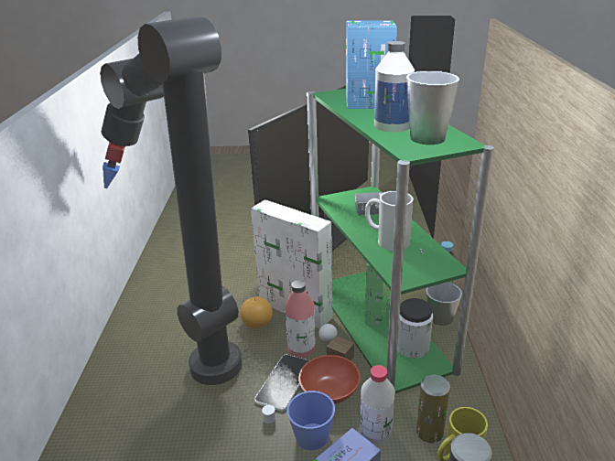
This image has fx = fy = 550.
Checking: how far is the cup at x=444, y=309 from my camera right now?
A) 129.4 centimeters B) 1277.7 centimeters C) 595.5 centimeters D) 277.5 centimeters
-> A)
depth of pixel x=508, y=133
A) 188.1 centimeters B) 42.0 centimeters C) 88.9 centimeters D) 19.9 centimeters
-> A)
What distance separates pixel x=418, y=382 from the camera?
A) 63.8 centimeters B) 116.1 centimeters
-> B)
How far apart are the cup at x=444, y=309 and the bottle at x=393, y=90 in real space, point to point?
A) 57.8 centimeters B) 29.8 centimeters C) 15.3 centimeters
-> A)
